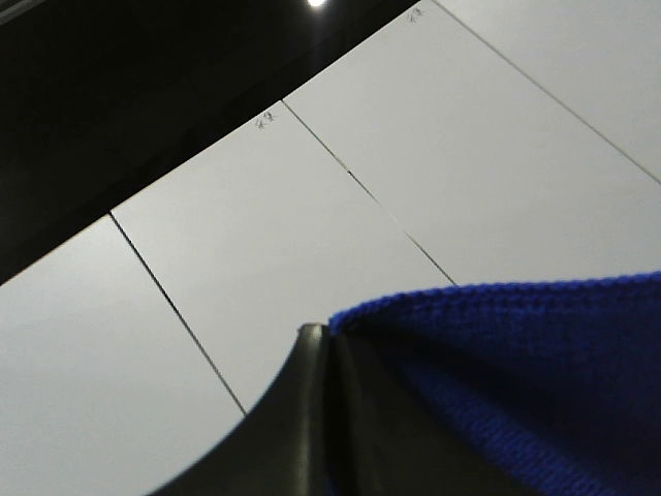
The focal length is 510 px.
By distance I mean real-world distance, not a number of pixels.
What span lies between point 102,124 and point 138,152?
0.693ft

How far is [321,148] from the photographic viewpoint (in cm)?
89.3

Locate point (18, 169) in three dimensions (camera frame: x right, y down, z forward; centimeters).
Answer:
(-132.8, -23.7, 220.2)

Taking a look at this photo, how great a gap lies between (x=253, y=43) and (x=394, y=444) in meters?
2.67

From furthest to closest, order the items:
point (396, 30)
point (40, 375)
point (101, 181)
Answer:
point (101, 181) > point (396, 30) > point (40, 375)

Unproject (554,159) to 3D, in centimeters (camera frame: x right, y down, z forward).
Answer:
(38.0, -11.1, 86.6)

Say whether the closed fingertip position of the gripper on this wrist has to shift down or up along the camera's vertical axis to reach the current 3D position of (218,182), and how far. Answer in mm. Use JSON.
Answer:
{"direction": "up", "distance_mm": 105}

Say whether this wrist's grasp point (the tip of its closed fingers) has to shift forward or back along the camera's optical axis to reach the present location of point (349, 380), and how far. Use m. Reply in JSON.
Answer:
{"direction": "back", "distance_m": 0.031}

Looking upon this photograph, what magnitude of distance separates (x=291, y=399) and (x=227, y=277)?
718 millimetres

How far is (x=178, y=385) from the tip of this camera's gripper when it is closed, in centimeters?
65.4

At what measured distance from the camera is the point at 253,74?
2496 mm

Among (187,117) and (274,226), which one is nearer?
(274,226)

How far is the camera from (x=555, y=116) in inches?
35.67

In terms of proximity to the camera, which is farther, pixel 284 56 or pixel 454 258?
pixel 284 56

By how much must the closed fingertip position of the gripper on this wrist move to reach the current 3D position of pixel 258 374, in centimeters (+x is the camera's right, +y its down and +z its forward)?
(-9.8, 17.7, 59.5)

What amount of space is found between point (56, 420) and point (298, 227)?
431 mm

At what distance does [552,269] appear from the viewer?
30.48 inches

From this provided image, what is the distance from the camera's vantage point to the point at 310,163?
88.0cm

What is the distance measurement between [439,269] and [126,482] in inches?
20.42

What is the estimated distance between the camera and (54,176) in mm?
2212

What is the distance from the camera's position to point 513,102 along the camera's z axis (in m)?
0.92

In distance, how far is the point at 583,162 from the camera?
2.824ft

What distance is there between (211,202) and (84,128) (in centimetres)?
174.5

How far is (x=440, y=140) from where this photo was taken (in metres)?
0.89

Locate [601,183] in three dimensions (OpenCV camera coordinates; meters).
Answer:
(0.447, -0.069, 0.842)

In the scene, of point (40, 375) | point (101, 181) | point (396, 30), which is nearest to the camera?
point (40, 375)

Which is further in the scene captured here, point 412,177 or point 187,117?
point 187,117
